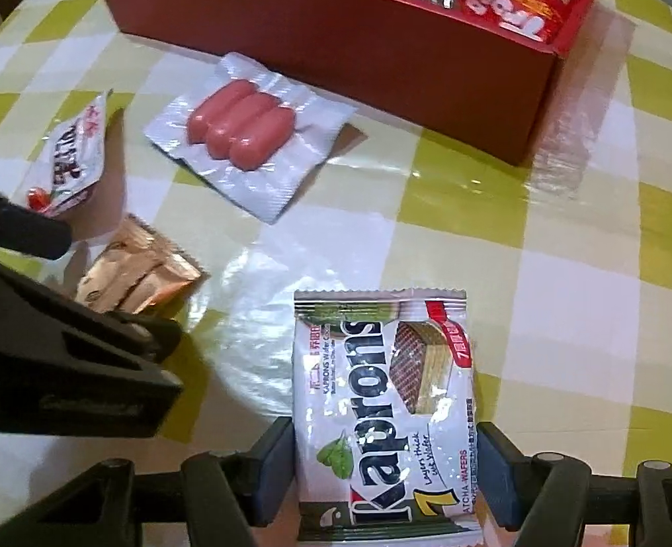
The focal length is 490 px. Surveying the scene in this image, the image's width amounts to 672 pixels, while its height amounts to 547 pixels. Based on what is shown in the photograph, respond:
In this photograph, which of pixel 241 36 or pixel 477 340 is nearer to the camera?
pixel 477 340

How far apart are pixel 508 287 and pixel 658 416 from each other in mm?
81

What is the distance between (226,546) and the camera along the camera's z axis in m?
0.06

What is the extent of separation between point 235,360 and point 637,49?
29.5 cm

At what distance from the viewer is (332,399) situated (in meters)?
0.13

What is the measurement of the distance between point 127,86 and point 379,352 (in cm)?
22.6

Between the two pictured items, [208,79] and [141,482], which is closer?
[141,482]

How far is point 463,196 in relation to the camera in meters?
0.21

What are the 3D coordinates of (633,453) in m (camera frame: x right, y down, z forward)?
(0.111, 0.066, 0.152)

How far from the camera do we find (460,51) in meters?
0.17

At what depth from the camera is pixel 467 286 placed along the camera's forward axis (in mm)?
188

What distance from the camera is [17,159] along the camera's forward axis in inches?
9.77

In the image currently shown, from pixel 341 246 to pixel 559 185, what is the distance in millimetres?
102

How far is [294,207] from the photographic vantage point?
0.21m

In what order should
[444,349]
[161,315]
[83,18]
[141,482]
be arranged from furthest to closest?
[83,18] → [161,315] → [444,349] → [141,482]

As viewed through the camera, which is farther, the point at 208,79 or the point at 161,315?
the point at 208,79

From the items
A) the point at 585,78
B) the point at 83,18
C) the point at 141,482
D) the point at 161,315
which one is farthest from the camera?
the point at 83,18

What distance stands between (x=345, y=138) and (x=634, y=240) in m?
0.14

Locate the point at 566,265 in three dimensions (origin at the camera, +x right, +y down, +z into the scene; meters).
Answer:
(0.094, -0.004, 0.188)

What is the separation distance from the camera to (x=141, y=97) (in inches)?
9.97

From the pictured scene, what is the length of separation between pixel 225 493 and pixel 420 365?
0.242 feet

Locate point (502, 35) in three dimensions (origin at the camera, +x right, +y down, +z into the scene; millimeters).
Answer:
(57, -87, 156)

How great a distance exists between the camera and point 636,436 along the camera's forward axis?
0.507 ft
